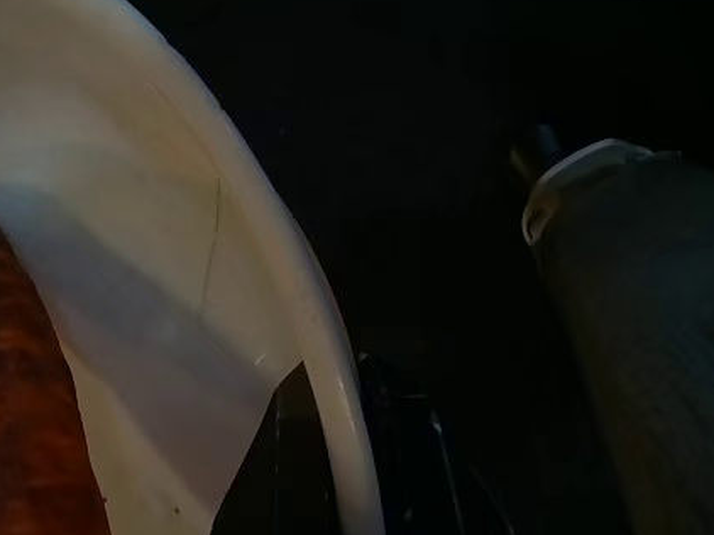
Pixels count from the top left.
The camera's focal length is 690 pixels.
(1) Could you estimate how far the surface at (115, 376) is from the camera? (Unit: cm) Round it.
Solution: 13 cm
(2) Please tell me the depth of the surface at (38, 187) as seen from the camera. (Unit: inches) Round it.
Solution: 5 in
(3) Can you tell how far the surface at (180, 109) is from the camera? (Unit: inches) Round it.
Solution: 3 in
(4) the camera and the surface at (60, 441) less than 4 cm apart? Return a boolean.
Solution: false
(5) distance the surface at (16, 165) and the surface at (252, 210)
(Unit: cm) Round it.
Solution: 8 cm
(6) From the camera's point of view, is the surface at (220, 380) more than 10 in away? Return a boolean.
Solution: false
